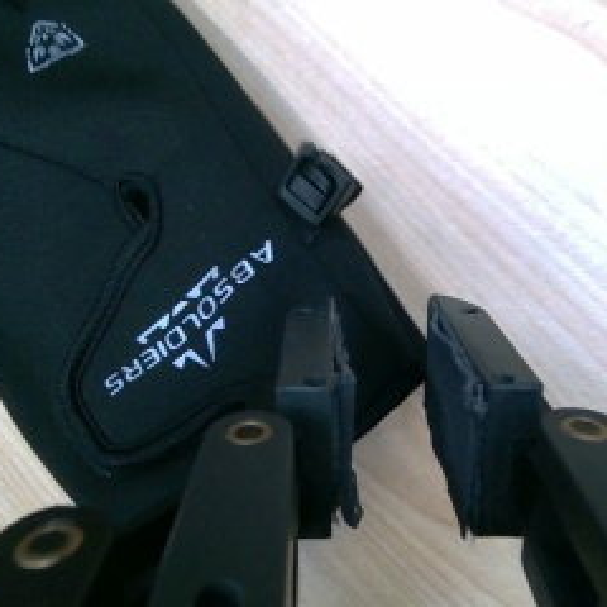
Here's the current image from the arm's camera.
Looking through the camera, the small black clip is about 13 centimetres away.
